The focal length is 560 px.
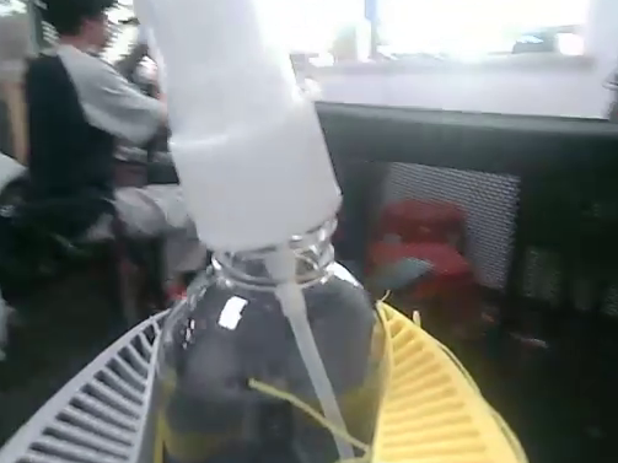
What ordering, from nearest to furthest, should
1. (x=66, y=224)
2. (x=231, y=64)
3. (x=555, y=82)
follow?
(x=231, y=64), (x=66, y=224), (x=555, y=82)

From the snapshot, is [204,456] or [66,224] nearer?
[204,456]

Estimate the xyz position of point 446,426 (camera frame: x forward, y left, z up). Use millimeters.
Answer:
(94, -23, -32)

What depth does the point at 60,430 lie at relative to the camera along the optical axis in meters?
0.086

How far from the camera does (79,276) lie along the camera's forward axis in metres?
1.749

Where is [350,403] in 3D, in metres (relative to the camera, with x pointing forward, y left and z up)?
(0.098, -0.007, -0.030)

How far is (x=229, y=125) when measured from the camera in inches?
3.32

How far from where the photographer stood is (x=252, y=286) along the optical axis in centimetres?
9.4

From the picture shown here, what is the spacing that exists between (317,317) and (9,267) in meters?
1.837

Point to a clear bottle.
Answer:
[262,402]

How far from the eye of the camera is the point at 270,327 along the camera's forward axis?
9.4 centimetres

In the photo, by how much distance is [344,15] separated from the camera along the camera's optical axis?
2871mm

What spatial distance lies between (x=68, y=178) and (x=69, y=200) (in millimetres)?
71

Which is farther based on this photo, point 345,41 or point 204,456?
point 345,41

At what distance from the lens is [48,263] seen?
5.575 feet

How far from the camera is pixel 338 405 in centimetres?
9.7
